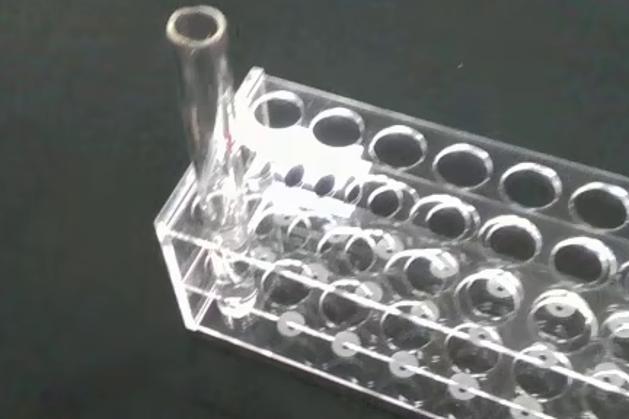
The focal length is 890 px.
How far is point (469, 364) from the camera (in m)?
0.339
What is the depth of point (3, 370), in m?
0.358
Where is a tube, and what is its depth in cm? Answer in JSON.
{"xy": [197, 29], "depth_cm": 25.0}
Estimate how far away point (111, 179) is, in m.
0.408
